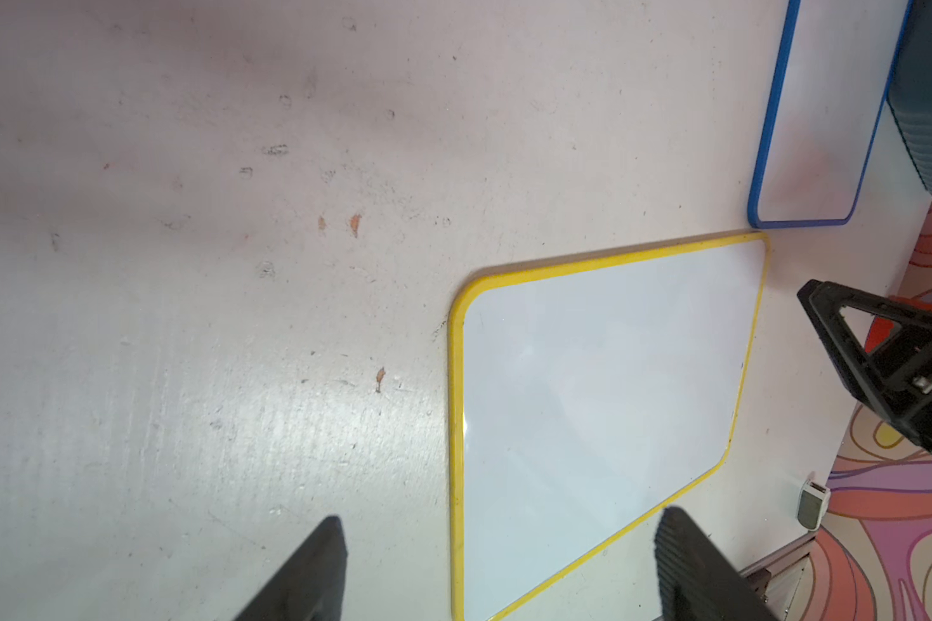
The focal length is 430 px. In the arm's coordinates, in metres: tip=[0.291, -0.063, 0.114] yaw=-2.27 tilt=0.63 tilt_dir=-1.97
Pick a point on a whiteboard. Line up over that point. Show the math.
Whiteboard: at (600, 352)
Where the gripper would land: (345, 369)
Gap right in the image ~ 0.155 m
Gap up in the image ~ -0.030 m (measured parallel to the ground, though from here the point appears above the landing spot)
Image right, in the arm's axes = (cos(yaw), sin(yaw)) = (cos(-2.27), sin(-2.27)) = (-0.644, -0.765)
Image up, in the arm's axes = (-sin(yaw), cos(yaw)) = (0.765, -0.644)
Move = gap right * image right + gap up * image up = 0.155 * (-0.644, -0.765) + (-0.030) * (0.765, -0.644) = (-0.123, -0.099) m
Goal = tip + move = (0.291, -0.063) + (-0.123, -0.099) = (0.168, -0.162) m
Distance to move = sqrt((-0.123)**2 + (-0.099)**2) = 0.158 m
Lined up already (within 0.02 m)? 0.158 >= 0.02, so no
